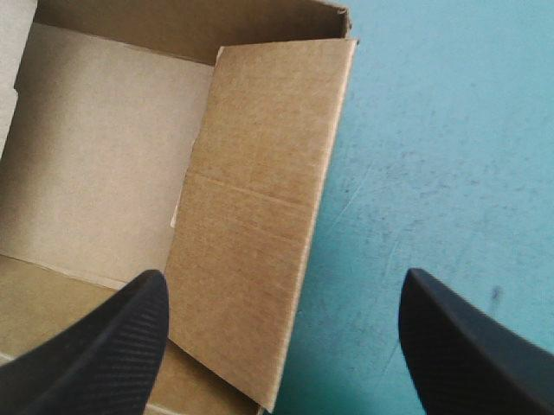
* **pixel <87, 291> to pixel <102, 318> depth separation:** 8 inches
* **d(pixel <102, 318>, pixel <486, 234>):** 11 inches
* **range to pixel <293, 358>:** 12 inches
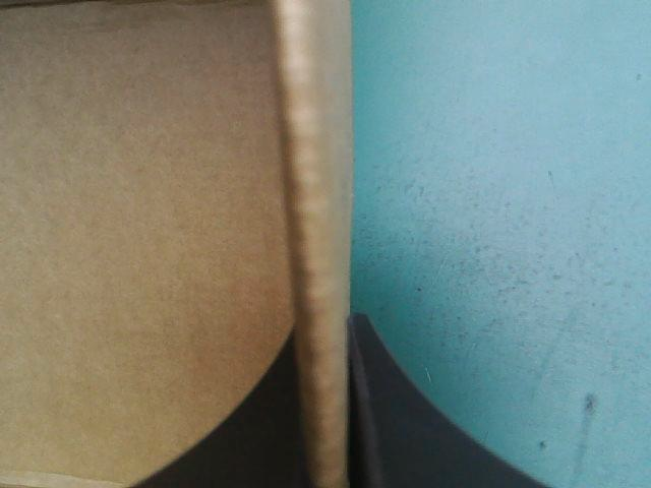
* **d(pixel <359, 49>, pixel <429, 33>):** 2 inches
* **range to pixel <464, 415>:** 13 inches
